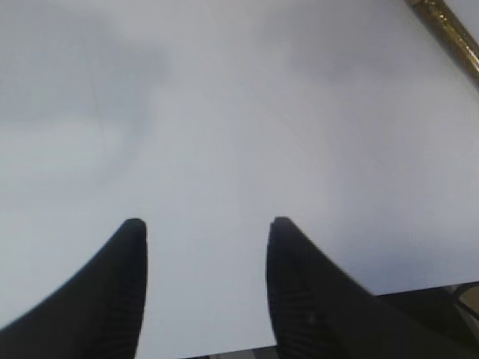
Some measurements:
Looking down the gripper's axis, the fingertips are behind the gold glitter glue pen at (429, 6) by 0.156 metres.
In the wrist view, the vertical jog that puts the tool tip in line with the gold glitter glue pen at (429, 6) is 0.052 metres up.
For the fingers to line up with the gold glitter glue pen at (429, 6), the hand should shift 0.128 metres right.
